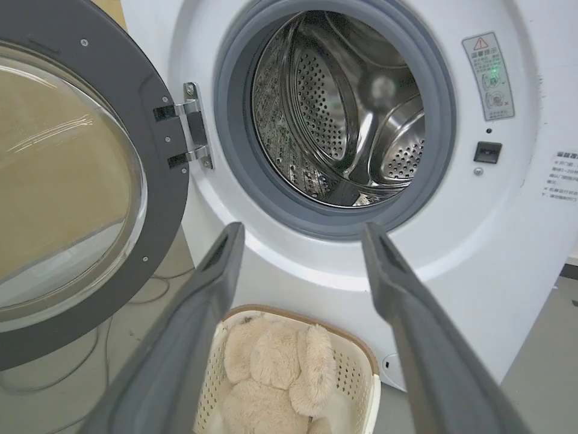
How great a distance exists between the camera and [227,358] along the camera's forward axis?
0.534 m

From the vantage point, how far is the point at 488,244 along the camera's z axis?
327mm

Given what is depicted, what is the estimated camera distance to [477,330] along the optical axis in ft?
1.268

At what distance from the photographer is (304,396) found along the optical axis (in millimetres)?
438

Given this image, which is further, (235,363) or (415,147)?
(415,147)

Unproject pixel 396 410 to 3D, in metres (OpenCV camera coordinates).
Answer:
(0.195, 0.352, 0.526)

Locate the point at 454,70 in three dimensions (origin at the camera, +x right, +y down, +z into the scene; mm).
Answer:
(162, -143, 280)

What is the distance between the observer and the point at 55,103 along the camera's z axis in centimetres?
33.7

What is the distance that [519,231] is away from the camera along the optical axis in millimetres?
301

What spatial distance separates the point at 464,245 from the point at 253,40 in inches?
14.51

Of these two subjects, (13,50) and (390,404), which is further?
(390,404)

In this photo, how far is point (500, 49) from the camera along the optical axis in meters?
0.253

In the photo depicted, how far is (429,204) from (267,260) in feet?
0.970

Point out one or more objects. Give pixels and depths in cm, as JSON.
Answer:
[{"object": "door", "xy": [154, 181], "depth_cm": 45.0}]

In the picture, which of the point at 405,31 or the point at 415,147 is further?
the point at 415,147

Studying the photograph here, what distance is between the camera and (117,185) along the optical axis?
0.421 metres

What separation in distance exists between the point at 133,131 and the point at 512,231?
18.86 inches

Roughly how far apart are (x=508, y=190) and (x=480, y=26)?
161 millimetres
